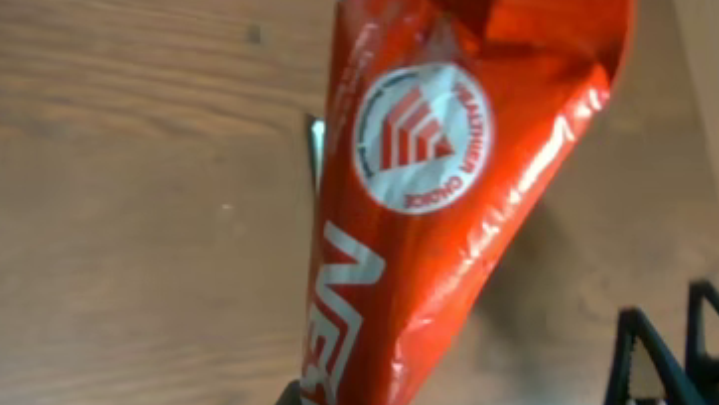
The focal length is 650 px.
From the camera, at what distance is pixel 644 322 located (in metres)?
0.44

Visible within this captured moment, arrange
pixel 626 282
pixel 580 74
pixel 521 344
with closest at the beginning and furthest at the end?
pixel 580 74 → pixel 521 344 → pixel 626 282

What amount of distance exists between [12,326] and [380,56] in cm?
36.0

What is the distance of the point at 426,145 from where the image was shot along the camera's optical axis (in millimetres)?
64

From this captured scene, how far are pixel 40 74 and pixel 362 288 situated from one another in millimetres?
384

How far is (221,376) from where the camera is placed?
0.43 metres

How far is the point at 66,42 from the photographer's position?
39.7 centimetres

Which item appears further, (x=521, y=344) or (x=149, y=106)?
(x=521, y=344)

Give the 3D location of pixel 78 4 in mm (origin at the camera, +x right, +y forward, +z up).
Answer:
(-183, 406, 128)

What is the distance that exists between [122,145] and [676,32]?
2.892ft

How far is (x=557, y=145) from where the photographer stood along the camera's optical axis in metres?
0.06

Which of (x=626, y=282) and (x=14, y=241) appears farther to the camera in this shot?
(x=626, y=282)

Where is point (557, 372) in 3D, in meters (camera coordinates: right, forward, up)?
(0.198, 0.663, -0.171)

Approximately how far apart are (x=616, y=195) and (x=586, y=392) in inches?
9.57

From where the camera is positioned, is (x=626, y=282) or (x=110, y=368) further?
(x=626, y=282)

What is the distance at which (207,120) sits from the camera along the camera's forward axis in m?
0.45

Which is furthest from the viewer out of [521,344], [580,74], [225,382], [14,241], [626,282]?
[626,282]

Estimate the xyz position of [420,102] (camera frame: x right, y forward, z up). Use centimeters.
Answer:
(0.6, 6.5, 1.0)

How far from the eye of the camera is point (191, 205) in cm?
43.6

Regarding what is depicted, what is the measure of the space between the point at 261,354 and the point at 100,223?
0.14 m

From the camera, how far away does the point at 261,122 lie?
1.586ft

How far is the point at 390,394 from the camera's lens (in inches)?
2.63
